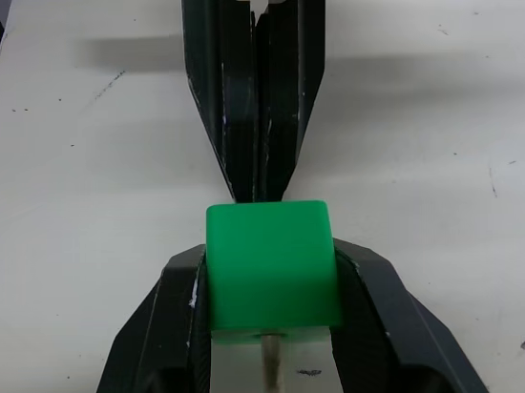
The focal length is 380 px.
How wide is the green block located at (272, 262) from the gripper's point of view? Answer in a sentence.
Answer: The green block located at (272, 262) is approximately 27 millimeters in width.
